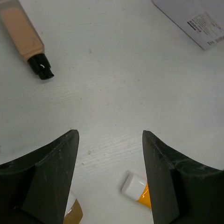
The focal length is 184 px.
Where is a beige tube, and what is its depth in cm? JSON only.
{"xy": [19, 28], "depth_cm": 21.4}
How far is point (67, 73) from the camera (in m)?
0.261
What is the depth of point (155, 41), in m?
0.311
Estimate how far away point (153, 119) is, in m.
0.310
